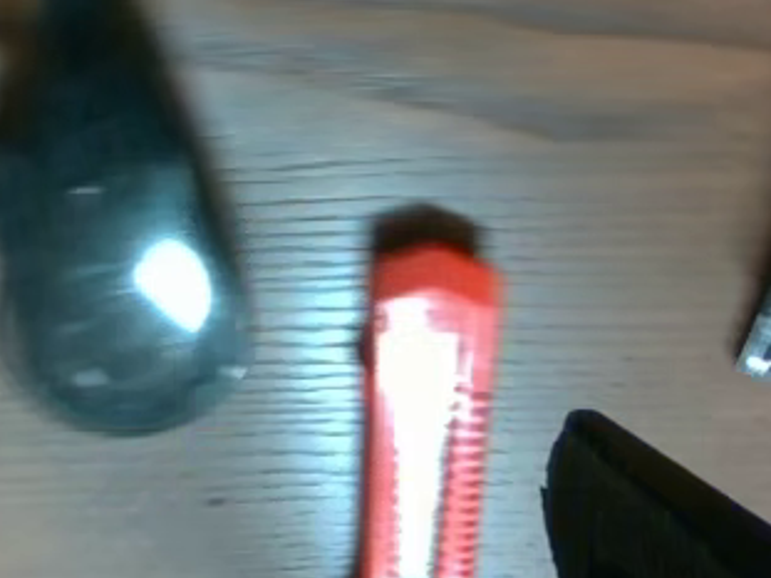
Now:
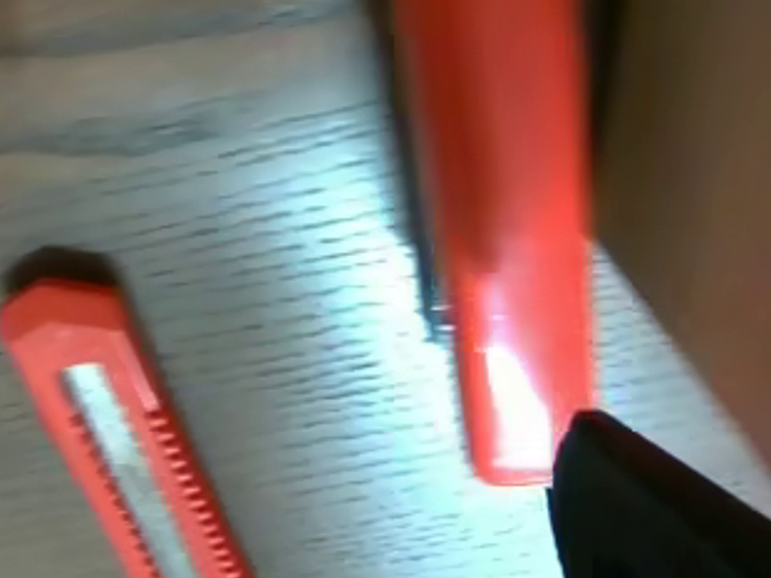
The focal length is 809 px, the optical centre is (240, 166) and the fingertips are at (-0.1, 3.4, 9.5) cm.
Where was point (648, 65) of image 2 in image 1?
out of view
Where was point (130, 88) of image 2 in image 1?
[586, 74]
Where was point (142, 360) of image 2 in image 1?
[492, 341]
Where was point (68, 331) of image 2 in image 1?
[444, 298]
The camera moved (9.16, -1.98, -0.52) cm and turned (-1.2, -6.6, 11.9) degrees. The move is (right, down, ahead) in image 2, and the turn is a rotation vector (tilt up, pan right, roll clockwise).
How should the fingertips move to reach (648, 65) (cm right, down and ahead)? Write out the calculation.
Same point in image 1: out of view, so can't triangulate
Depth ≈ 12.6 cm
Right of the camera = (x - centre x) × depth / focal length = (648 - 240) × 12.6 / 809 = 6.4 cm
Down from the camera = (y - centre y) × depth / focal length = (65 - 166) × 12.6 / 809 = -1.6 cm
From the fingertips = (right, down, depth) - fingertips = (6.4, -1.6, 12.6) - (-0.1, 3.4, 9.5) = (6.5, -5.0, 3.1) cm
Between the fingers? no
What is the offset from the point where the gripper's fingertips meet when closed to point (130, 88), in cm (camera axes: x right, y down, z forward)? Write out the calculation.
Same point in image 1: (586, 74)
Lens distortion: small
Corrected for the turn = (586, 74) rotated by (1.2, 6.6, -11.9) degrees = (673, -33)
Parallax in x = 673 - 130 = 543 px
Pixels from centre = 673 - 240 = 433 px
Depth = (focal length × move right - pixels from centre × move ahead) / parallax = (809 × 9.16 - 433 × (-0.52)) / 543 = (7410.44 - (-225.16)) / 543 = 7635.6 / 543 = 14.1 cm
Right of the camera = (x - centre x) × depth / focal length = (130 - 240) × 14.1 / 809 = -1.9 cm
Down from the camera = (y - centre y) × depth / focal length = (88 - 166) × 14.1 / 809 = -1.4 cm
From the fingertips = (right, down, depth) - fingertips = (-1.9, -1.4, 14.1) - (-0.1, 3.4, 9.5) = (-1.8, -4.8, 4.6) cm
Between the fingers? no
